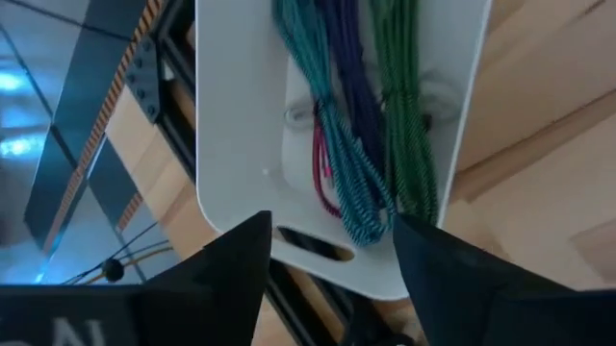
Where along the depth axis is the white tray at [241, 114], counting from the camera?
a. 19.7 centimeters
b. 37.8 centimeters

a

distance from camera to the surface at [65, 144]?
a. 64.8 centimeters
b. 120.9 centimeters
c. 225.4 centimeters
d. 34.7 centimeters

c

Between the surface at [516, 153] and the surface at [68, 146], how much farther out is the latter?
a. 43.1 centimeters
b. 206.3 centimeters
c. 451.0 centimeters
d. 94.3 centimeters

b

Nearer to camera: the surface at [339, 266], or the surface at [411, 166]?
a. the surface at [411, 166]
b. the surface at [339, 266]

a

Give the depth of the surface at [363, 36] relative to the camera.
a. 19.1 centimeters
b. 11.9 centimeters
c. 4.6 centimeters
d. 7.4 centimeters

a

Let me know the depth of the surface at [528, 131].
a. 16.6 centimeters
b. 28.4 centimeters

a

